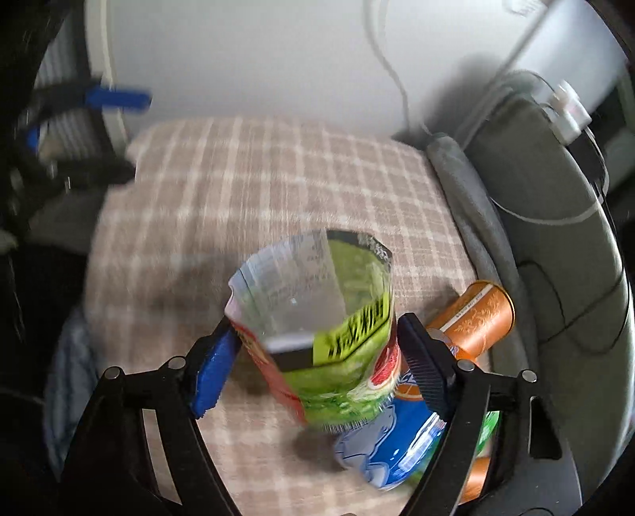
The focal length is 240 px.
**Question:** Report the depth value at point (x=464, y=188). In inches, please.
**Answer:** 11.3 in.

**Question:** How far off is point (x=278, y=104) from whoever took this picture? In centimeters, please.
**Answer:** 33.6 cm, roughly.

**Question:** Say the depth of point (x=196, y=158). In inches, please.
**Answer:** Close to 9.1 in.

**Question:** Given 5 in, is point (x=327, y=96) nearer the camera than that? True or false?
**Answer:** false

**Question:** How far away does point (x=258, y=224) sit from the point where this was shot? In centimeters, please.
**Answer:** 21.7 cm, roughly.

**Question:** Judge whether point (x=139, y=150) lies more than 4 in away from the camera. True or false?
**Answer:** true

